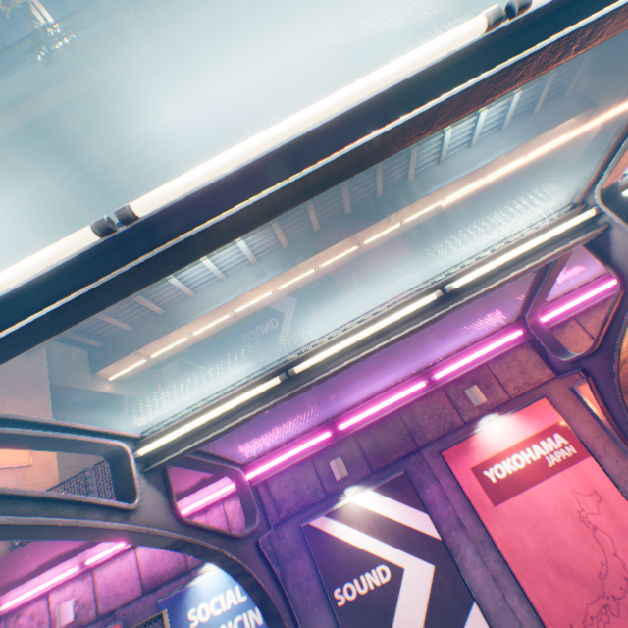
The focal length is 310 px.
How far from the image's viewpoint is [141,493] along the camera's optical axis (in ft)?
13.1

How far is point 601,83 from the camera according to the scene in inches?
572

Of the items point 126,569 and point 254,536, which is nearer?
point 254,536

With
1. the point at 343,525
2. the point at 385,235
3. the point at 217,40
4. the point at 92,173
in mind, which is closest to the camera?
the point at 343,525

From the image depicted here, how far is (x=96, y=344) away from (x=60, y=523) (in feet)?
50.0

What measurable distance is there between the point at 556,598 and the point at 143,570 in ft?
28.7

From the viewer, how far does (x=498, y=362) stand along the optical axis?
757 cm

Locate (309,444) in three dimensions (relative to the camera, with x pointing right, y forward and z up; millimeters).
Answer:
(-95, 6758, -2819)

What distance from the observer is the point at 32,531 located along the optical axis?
2.76m

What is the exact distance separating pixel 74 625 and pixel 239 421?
319 inches

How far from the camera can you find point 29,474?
1016 centimetres

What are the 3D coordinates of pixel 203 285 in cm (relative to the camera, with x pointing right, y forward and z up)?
(-557, 1584, 146)

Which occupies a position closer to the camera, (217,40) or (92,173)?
(217,40)

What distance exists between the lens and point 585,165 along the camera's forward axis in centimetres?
1848

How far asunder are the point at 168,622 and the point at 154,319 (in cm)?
1407

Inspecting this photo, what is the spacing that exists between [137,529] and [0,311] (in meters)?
2.98

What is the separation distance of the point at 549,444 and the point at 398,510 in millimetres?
3520

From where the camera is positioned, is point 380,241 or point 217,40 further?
point 380,241

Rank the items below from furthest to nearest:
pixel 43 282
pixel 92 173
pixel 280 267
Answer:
1. pixel 280 267
2. pixel 92 173
3. pixel 43 282

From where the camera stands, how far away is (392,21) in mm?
9570

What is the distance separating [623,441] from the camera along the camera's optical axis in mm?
5781

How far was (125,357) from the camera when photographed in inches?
603

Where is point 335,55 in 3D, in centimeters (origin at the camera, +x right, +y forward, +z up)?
(66, 977, 805)
